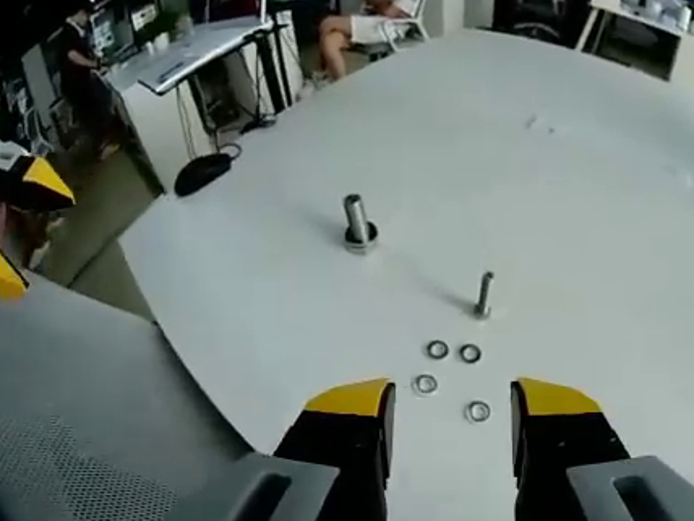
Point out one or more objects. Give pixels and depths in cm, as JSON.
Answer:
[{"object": "white table", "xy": [621, 182], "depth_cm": 34.0}, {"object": "threaded stud", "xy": [485, 294], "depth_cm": 25.4}]

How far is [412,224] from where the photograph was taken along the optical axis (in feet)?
1.204

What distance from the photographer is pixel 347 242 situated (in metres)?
0.347

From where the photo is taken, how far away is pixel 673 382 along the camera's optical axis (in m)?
0.182

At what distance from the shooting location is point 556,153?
40.2 cm

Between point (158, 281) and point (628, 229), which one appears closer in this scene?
point (628, 229)

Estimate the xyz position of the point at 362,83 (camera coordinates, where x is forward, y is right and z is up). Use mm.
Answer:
(655, 16, 367)

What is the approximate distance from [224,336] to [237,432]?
0.317ft

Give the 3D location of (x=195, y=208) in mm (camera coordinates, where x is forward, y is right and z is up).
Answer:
(476, -231, 70)

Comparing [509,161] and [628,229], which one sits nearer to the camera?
[628,229]

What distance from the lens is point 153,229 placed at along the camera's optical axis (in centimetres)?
47.1

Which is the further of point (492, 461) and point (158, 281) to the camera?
point (158, 281)

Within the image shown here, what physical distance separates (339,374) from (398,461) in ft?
0.285

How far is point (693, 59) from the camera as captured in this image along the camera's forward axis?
112.8 centimetres

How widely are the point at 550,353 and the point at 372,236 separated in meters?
0.204

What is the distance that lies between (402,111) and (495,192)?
0.841ft

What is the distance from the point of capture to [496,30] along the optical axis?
303.3 centimetres

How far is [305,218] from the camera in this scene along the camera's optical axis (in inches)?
16.11
